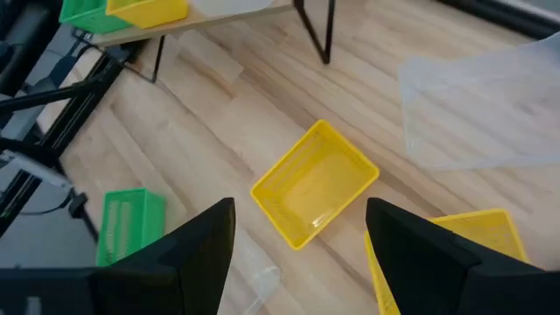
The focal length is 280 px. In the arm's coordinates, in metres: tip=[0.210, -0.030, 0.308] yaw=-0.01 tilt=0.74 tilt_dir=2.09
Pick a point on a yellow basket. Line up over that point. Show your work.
Yellow basket: pixel (324, 173)
Spot straight below the gripper: (382, 229)
Offset right in the image ≈ -0.079 m
Offset up in the image ≈ 0.084 m
Image right, in the arm's axes = (cos(yaw), sin(yaw)) = (cos(-0.01), sin(-0.01)) = (1.000, -0.010)
Image up, in the arm's axes = (-sin(yaw), cos(yaw)) = (0.010, 1.000)
Move = offset right * image right + offset up * image up = -0.079 * (1.000, -0.010) + 0.084 * (0.010, 1.000) = (-0.078, 0.085) m
Target = tip + move = (0.210, -0.030) + (-0.078, 0.085) = (0.132, 0.055) m
Distance to move = sqrt((-0.078)^2 + 0.085^2) = 0.115 m
Lined up before the move (within 0.02 m)? 0.115 >= 0.02, so no
